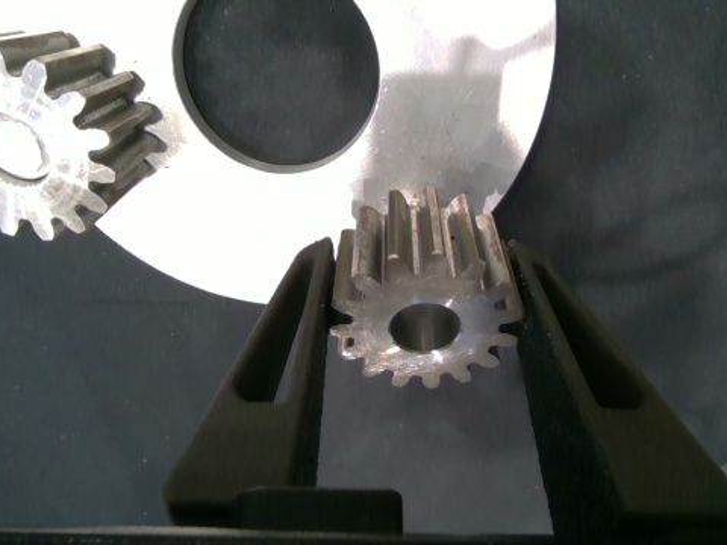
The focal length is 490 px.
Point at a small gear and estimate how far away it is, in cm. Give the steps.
Pixel: (32, 115)
Edges: (12, 34), (48, 240)
Apparent span = √((48 − 12)² + (240 − 34)²) = 209 px
Real span ≈ 4.4 cm
Depth = focal length × real span ÷ apparent span = 490 × 4.4 ÷ 209 = 10.3 cm
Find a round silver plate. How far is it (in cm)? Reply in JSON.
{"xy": [217, 220], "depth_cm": 14.4}
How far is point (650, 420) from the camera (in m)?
0.073
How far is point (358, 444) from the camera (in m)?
0.201
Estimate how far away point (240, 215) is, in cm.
14.4
